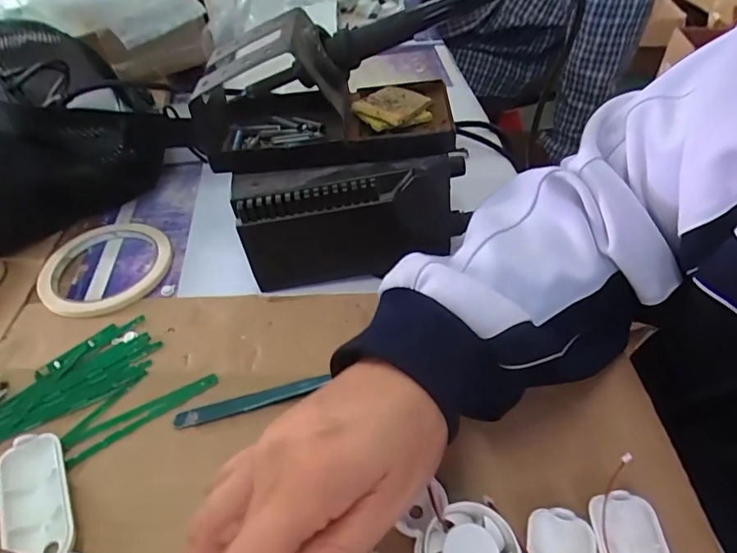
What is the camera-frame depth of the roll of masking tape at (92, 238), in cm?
37.5
